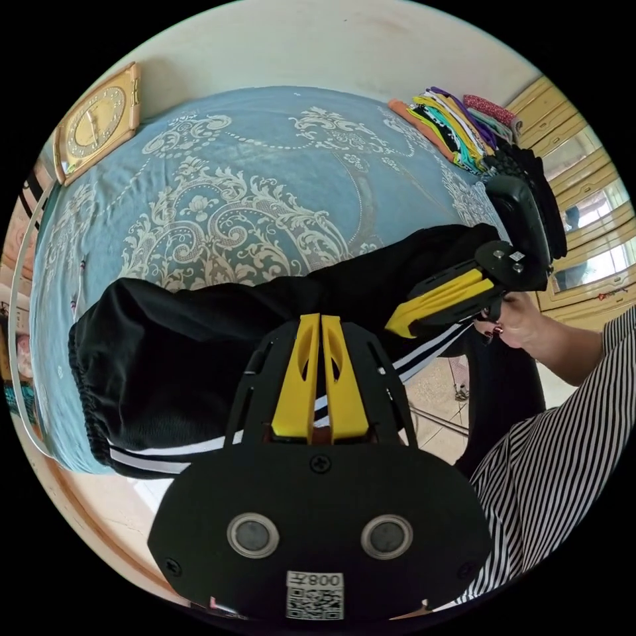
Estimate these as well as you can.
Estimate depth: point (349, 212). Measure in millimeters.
about 325 mm
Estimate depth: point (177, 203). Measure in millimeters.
about 245 mm
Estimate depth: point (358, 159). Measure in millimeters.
about 367 mm
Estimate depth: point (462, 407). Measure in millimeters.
about 1111 mm
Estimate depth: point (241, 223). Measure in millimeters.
about 271 mm
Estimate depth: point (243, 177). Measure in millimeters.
about 283 mm
